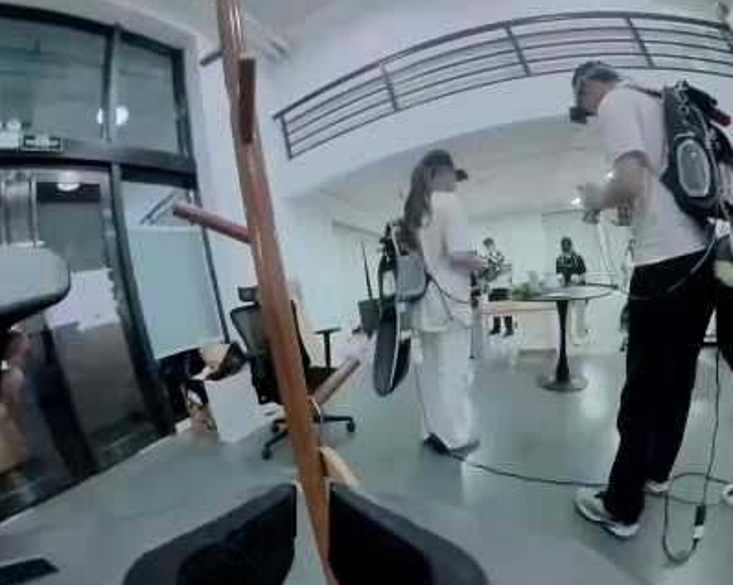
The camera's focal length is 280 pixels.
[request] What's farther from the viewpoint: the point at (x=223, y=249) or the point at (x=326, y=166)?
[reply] The point at (x=326, y=166)
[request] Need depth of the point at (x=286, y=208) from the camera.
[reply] Approx. 12.4 feet
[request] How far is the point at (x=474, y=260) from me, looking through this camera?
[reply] Approx. 4.3 feet
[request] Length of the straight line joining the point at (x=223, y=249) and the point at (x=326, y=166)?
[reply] Approx. 5.7 feet
